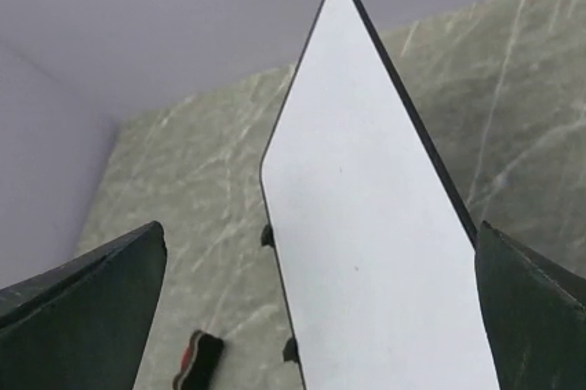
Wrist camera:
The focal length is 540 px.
how far do the fingers have to go forward to get to the whiteboard at (372,229)
No need to be exact.
Around 6 inches
Does reaching the whiteboard at (372,229) mean moving the hand left or right?
Right
